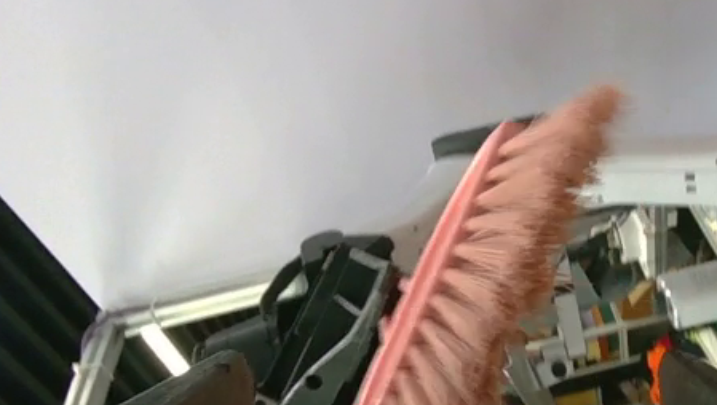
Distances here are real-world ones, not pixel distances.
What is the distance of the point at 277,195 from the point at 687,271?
0.544 m

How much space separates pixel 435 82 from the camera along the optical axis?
30.96 inches

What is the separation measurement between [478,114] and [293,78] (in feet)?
0.707

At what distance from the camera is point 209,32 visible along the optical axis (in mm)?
751

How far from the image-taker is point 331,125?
2.683ft

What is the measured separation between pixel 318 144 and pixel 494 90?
0.216m

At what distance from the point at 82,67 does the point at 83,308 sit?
1974 mm

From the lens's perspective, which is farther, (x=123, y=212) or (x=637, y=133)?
(x=123, y=212)

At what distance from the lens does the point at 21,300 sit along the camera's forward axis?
7.892 ft

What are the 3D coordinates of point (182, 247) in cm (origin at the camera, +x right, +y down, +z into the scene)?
(-22.1, 6.0, 92.7)

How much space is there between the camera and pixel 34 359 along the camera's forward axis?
2362 millimetres

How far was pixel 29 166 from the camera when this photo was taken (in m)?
0.847

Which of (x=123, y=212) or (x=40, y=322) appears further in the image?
(x=40, y=322)

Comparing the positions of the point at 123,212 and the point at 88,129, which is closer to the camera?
the point at 88,129

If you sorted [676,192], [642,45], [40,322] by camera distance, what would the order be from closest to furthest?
[676,192] < [642,45] < [40,322]

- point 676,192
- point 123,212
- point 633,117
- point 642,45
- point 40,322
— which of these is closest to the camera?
point 676,192

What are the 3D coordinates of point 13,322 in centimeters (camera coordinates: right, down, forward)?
(-107.7, 38.8, 233.6)

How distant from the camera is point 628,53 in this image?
76.5 centimetres

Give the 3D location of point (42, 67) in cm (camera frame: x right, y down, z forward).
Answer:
(-31.9, -13.7, 77.2)

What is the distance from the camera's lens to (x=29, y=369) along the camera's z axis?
7.672 ft

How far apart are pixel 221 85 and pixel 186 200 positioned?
166 millimetres

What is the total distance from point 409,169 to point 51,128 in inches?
15.73

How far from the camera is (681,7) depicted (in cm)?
73.2
